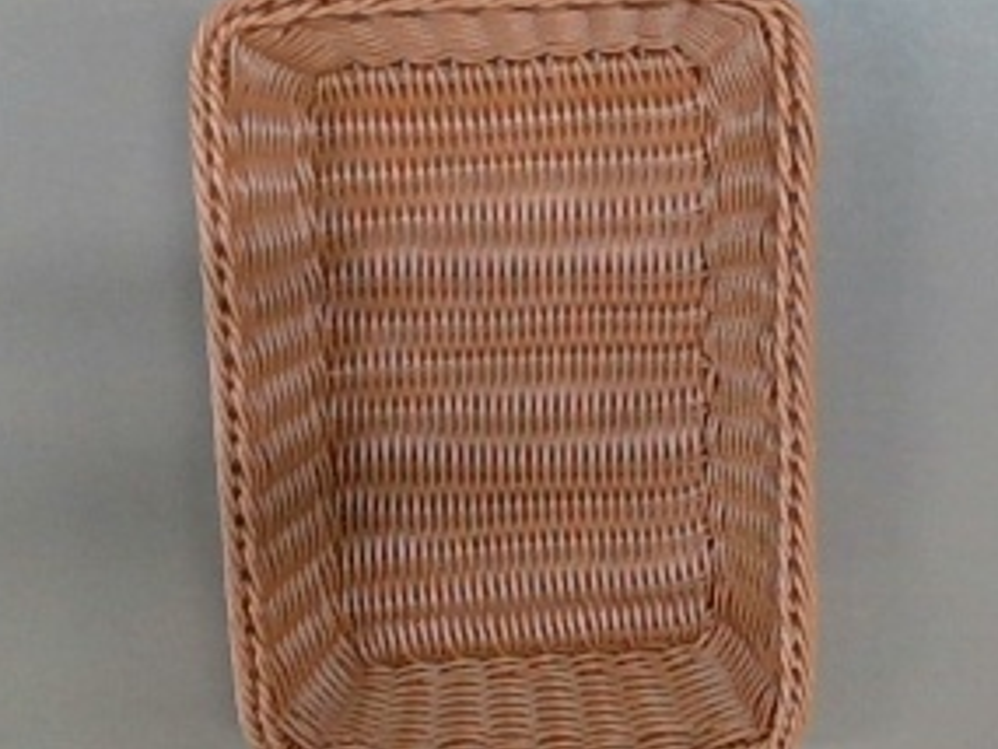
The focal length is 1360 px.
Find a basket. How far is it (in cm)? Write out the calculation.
Location: (502, 201)
Edges: (216, 389), (811, 369)
Span in pixels = √((811 - 216)² + (389 - 369)²) = 595 px
True span ≈ 24.2 cm
Distance = focal length × true span / span in pixels = 1360 × 24.2 / 595 = 55.3 cm
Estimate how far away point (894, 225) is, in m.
0.60
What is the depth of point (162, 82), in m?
0.60
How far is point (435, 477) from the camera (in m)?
0.62
